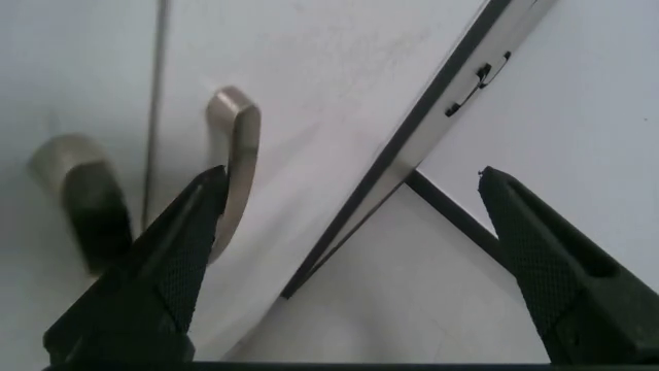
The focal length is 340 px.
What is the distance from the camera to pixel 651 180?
2.830ft

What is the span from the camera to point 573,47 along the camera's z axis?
83.8cm

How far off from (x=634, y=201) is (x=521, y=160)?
29.9 cm

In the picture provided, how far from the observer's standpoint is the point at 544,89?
906 mm

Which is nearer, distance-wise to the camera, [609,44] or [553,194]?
[609,44]

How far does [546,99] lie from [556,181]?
9.81 inches

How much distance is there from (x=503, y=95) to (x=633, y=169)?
1.266 ft

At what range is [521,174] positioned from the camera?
1021 mm

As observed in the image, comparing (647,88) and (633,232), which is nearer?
(647,88)

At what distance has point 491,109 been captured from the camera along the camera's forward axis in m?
0.993

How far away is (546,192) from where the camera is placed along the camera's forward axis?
1.010 metres

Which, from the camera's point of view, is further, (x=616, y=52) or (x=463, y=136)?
(x=463, y=136)

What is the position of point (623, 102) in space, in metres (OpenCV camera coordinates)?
(0.744, -0.217, 0.835)

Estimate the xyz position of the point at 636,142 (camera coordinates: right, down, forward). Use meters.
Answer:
(0.794, -0.119, 0.852)

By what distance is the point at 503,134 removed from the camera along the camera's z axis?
1.007m

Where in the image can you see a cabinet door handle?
(239, 155)

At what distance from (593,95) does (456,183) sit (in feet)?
1.448

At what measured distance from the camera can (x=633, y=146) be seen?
33.90 inches
